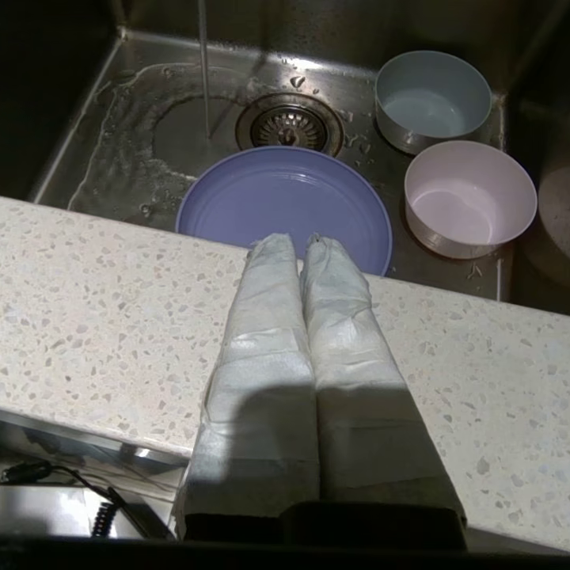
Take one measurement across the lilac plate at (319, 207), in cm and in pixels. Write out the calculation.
True size ≈ 19.0 cm
Endpoints: (195, 181), (389, 222)
Size in the image = √((389 - 195)² + (222 - 181)²) = 198 px
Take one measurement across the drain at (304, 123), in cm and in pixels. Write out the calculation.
True size ≈ 11.5 cm
Endpoints: (238, 119), (341, 126)
Size in the image = √((341 - 238)² + (126 - 119)²) = 103 px
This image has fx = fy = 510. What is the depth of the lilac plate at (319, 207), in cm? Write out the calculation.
Depth = focal length · true size / size in the image = 510 · 19.0 / 198 = 48.9 cm
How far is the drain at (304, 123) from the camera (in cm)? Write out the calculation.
Depth = focal length · true size / size in the image = 510 · 11.5 / 103 = 56.9 cm
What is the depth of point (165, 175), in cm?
53.5
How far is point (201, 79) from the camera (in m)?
0.59
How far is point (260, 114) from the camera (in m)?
0.57
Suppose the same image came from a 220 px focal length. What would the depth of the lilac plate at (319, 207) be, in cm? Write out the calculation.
Depth = focal length · true size / size in the image = 220 · 19.0 / 198 = 21.1 cm
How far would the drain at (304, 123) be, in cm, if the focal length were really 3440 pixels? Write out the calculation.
Depth = focal length · true size / size in the image = 3440 · 11.5 / 103 = 384.1 cm
